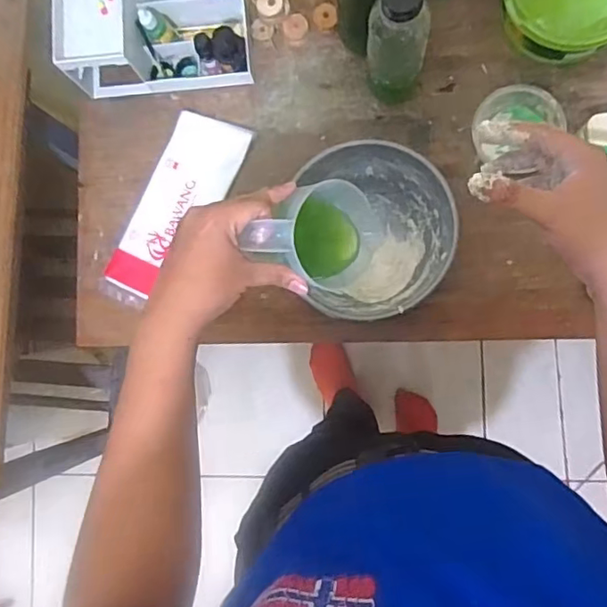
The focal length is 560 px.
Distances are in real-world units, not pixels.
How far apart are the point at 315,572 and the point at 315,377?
42.75 inches

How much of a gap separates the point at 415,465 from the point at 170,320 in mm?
227

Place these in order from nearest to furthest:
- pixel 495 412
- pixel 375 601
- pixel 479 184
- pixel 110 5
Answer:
pixel 375 601 < pixel 479 184 < pixel 110 5 < pixel 495 412

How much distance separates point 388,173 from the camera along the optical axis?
2.250 feet

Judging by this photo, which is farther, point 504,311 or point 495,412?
point 495,412

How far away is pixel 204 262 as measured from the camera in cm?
45.8

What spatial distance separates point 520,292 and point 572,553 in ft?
1.44

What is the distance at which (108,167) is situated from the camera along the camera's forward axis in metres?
0.76

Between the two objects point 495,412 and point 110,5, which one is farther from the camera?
point 495,412

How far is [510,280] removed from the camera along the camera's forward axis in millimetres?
697

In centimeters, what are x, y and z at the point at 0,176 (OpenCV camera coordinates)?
(-37.6, -15.8, 69.8)

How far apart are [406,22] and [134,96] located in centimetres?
38.4

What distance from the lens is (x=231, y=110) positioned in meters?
0.75

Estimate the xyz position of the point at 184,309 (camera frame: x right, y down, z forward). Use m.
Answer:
(-0.096, 0.005, 0.449)

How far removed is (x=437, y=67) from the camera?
73.9 centimetres

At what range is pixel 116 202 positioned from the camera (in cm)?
75.6

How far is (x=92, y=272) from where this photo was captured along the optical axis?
755 millimetres

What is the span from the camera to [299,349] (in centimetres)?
142.1

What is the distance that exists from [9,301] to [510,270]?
62.3cm

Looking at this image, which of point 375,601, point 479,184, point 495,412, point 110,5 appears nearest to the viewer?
point 375,601

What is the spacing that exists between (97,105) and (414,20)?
437mm

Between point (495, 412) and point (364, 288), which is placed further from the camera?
point (495, 412)

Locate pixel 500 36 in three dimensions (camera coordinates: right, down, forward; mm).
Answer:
(248, -336, 719)
